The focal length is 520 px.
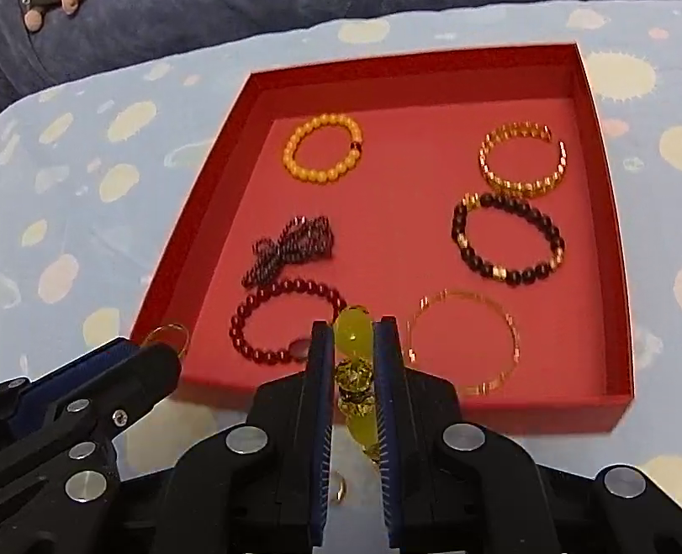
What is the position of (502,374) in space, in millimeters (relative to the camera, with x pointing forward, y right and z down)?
(245, 78, 49)

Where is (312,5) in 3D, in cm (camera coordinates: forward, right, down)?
(82.7, -5.3, -47.4)

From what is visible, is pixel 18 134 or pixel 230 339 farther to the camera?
pixel 18 134

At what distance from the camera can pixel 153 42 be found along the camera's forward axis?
0.93m

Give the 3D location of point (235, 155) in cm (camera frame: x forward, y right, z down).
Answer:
(35.4, -7.5, -8.4)

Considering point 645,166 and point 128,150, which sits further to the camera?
point 128,150

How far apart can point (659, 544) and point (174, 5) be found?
1060 millimetres

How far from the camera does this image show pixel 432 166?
1.091 feet

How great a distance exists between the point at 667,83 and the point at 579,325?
218 mm

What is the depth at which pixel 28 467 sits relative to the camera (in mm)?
96

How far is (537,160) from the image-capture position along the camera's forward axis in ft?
1.01

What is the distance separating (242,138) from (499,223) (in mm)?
191

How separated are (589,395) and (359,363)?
0.15 m

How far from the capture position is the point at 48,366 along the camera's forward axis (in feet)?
1.08

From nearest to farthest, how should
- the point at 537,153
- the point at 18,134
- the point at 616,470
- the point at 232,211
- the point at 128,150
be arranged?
the point at 616,470 < the point at 537,153 < the point at 232,211 < the point at 128,150 < the point at 18,134

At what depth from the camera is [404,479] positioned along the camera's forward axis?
7.7cm

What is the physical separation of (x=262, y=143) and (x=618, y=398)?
0.31 metres

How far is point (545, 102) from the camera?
13.16 inches

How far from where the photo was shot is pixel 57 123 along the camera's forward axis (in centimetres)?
54.0

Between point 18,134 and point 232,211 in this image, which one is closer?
point 232,211

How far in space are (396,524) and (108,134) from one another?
513 mm

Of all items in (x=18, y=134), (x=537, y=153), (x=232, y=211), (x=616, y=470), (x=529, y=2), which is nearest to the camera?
(x=616, y=470)

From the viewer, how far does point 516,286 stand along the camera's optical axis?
0.27 meters
